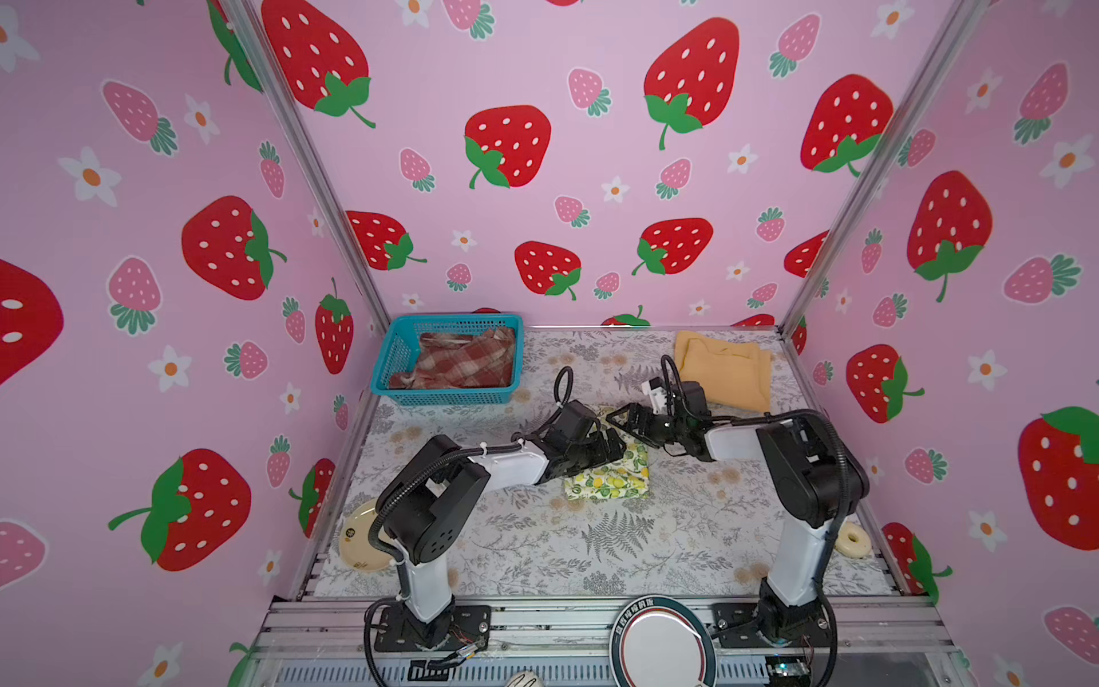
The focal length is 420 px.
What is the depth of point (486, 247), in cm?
107.8
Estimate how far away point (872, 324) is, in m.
0.924
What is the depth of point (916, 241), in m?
0.821
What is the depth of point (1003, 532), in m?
0.652
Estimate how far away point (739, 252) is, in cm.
108.9
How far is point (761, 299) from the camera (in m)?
1.208
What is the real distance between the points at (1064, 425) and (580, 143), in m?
0.910
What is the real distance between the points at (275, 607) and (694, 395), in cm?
88.7
